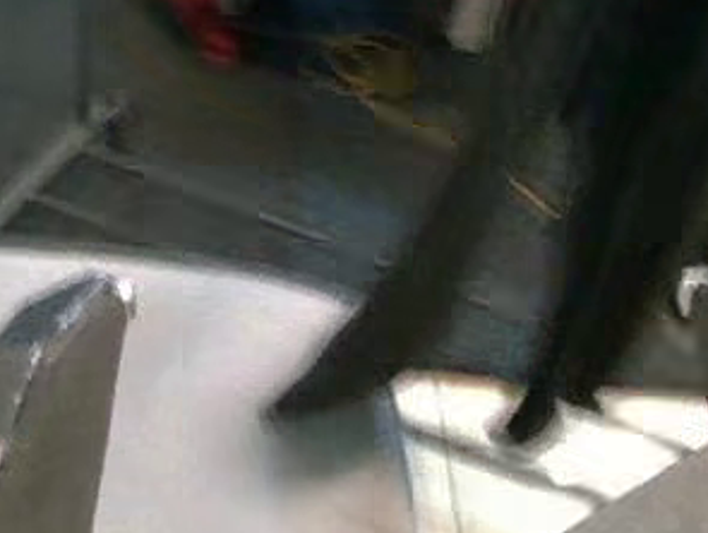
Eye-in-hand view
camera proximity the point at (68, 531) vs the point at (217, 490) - The point at (68, 531)
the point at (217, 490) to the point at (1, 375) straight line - 54 centimeters
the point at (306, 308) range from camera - 74 centimeters
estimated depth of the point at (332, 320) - 73 centimeters
